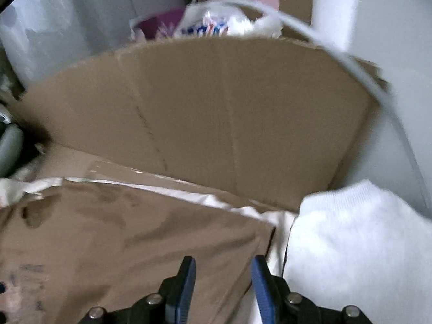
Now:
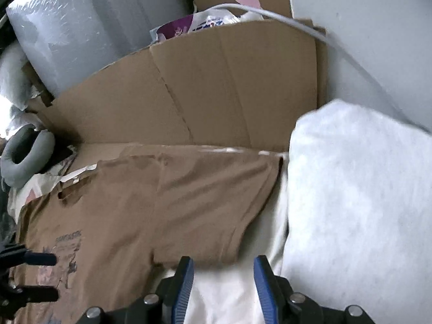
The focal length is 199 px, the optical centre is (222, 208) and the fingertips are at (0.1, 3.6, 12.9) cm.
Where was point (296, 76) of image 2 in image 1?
[321, 137]
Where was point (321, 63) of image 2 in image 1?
[361, 129]
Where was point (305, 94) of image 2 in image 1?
[324, 159]
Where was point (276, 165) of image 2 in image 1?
[266, 237]
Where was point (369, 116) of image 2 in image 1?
[397, 214]
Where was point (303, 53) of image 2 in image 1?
[343, 108]
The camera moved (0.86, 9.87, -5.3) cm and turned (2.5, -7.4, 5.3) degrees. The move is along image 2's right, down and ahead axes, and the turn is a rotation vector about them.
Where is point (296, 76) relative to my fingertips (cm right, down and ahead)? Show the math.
Same point in image 1: (321, 137)
Lens distortion: too large to triangulate
Depth by eye ≈ 19.4 cm
Right of the camera ≈ 9.1 cm
Down from the camera ≈ -16.3 cm
From the fingertips = (right, down, depth) − fingertips = (9.1, -16.3, 19.4) − (0.1, 3.6, 12.9) = (9.0, -19.9, 6.5) cm
Is that point where the fingertips would close? no
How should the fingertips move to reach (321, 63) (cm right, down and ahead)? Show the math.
Same point in image 1: (361, 129)
Lens distortion: too large to triangulate
Depth by eye ≈ 16.7 cm
Right of the camera ≈ 11.6 cm
Down from the camera ≈ -17.2 cm
From the fingertips = (right, down, depth) − fingertips = (11.6, -17.2, 16.7) − (0.1, 3.6, 12.9) = (11.5, -20.8, 3.8) cm
Is that point where the fingertips would close? no
